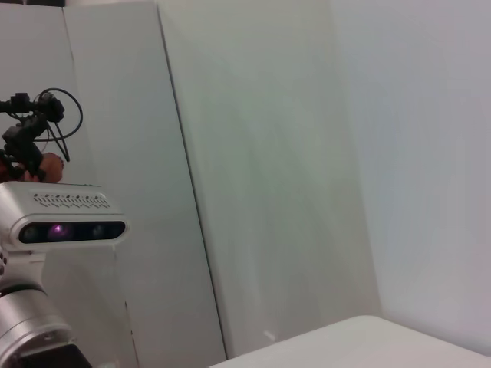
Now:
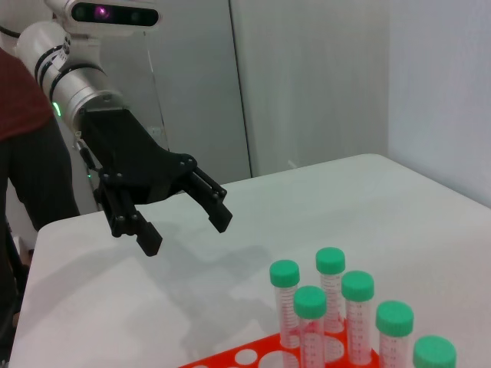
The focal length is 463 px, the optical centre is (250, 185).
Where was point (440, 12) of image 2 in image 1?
[416, 154]
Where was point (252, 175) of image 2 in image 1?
[227, 354]
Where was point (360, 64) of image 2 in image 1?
[330, 221]
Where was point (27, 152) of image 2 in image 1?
out of view
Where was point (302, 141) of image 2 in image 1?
[280, 309]
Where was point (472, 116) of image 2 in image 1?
[479, 259]
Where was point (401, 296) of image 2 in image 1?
out of view
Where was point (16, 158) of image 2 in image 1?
out of view
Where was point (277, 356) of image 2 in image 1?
out of view
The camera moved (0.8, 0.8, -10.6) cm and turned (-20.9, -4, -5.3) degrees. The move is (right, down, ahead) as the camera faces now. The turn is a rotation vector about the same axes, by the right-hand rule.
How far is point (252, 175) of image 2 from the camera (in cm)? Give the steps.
Same point in image 1: (227, 354)
Lens distortion: small
With the camera's turn undone = (227, 354) rotated by (20.9, 4, 5.3) degrees = (253, 177)
Disparity in y = 177 - 175 = 2 px, too small to triangulate
Depth by eye: about 256.1 cm
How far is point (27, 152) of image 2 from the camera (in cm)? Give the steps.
Same point in image 1: out of view, so can't triangulate
Depth by eye: about 128.4 cm
